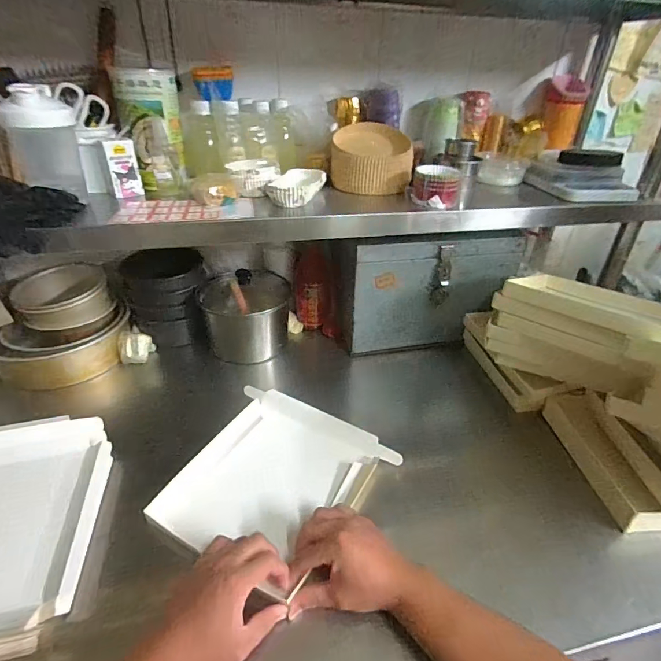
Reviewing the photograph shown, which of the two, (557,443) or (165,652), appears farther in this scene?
(557,443)

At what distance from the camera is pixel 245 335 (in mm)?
840

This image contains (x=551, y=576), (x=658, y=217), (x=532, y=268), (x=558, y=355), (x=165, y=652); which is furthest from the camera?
(x=532, y=268)

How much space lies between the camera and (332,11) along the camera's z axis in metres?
0.726

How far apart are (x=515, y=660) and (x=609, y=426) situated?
1.261ft

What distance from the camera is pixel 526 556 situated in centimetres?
55.9

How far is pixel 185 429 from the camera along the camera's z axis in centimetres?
86.3

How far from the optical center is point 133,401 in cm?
81.9

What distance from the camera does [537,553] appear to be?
21.81 inches

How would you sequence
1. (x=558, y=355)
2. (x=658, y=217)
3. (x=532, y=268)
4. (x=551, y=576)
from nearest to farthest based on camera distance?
(x=551, y=576) < (x=558, y=355) < (x=658, y=217) < (x=532, y=268)

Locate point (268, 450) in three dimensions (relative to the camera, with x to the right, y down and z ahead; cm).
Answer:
(-9.5, 18.4, 62.6)

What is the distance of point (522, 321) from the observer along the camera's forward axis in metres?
0.637

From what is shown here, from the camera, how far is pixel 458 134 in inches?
33.07

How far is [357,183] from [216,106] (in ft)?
0.871

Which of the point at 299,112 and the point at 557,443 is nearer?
the point at 557,443

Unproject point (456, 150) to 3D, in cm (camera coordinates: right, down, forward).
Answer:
(24.2, -34.5, 77.3)

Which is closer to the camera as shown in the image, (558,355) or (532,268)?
(558,355)

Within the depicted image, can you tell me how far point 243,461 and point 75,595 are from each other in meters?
0.239

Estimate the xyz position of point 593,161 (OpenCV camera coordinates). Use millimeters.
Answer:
(501, -323, 764)

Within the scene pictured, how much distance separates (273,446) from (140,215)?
0.411m

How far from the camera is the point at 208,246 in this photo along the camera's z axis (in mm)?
907

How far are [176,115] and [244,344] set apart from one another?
43.5 centimetres

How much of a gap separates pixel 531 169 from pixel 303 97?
1.578 feet
